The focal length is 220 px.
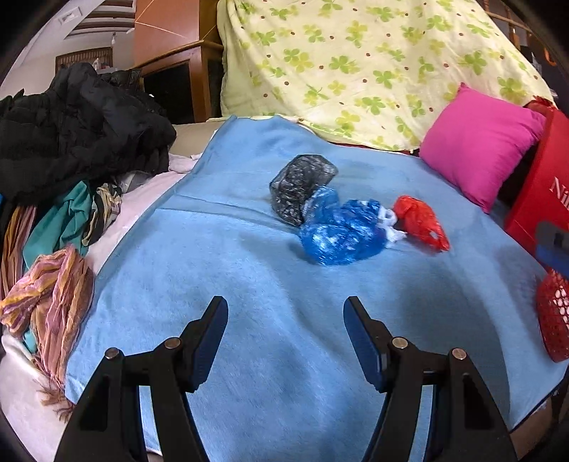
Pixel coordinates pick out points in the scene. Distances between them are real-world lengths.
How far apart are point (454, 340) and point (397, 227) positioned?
0.623 feet

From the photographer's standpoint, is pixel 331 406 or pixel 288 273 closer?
pixel 331 406

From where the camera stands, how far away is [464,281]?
0.23 metres

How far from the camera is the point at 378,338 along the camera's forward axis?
7.7cm

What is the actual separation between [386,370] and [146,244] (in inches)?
13.84

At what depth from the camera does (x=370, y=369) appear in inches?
2.82

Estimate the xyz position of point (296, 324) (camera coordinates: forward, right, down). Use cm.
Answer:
(21.1, 1.2, 7.8)

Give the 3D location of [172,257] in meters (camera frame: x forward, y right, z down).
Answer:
(0.283, -0.158, 0.014)

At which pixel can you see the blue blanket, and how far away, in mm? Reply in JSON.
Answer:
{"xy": [249, 284], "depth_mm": 250}

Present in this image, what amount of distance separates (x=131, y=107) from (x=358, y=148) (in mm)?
709

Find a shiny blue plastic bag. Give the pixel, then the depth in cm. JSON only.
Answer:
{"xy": [341, 233], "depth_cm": 24.3}

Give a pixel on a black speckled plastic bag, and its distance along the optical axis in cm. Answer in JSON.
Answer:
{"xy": [301, 188], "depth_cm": 32.7}

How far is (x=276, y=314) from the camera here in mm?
222

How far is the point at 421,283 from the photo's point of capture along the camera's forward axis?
0.24m

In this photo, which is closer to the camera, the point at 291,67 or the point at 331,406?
the point at 331,406

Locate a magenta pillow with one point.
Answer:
[480,142]

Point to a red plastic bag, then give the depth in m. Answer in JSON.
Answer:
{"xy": [421, 222], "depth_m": 0.267}

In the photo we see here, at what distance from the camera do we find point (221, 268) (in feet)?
0.88

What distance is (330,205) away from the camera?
0.26m

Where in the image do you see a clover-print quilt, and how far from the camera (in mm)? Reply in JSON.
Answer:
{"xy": [356, 64], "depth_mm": 712}

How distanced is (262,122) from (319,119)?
284 millimetres

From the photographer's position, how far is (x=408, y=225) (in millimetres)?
287

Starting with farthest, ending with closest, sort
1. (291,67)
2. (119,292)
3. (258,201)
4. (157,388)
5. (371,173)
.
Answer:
1. (291,67)
2. (371,173)
3. (258,201)
4. (119,292)
5. (157,388)
